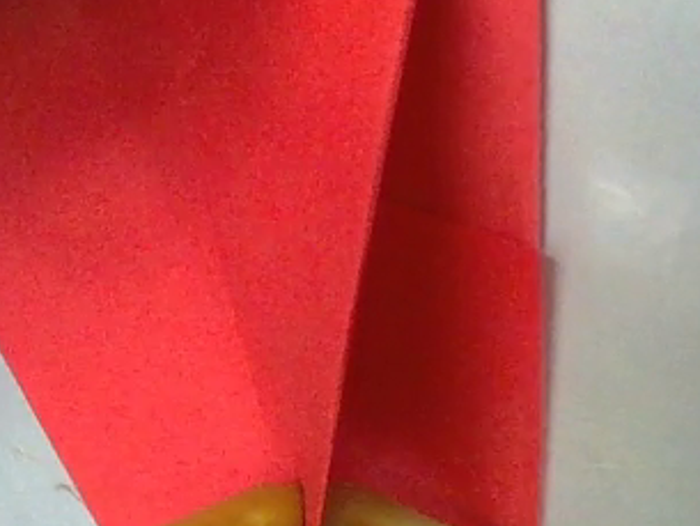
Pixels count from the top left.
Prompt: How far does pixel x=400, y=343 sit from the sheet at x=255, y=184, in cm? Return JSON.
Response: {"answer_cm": 2.2}

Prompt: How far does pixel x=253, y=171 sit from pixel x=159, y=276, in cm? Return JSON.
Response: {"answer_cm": 2.7}

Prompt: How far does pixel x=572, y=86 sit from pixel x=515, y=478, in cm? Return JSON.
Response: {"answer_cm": 3.6}

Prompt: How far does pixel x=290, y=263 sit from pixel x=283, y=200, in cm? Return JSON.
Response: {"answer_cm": 0.7}

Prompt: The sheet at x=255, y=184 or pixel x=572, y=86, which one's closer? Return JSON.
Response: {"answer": "pixel x=572, y=86"}

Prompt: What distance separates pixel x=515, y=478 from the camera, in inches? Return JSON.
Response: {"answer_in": 3.3}

